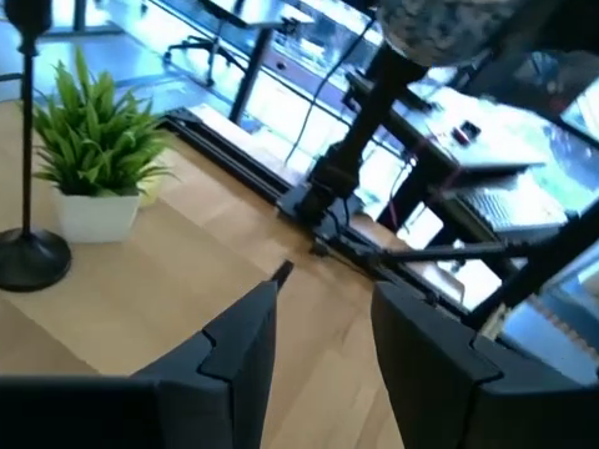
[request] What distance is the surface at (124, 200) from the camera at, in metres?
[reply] About 0.353 metres
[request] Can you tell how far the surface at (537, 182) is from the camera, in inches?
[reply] About 53.2 inches
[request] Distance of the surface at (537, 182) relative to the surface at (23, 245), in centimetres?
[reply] About 144.9 centimetres
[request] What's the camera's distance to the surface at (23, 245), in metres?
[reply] About 0.326 metres
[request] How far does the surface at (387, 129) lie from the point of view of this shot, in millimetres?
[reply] About 1100 millimetres
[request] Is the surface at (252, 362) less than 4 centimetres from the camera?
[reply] Nope
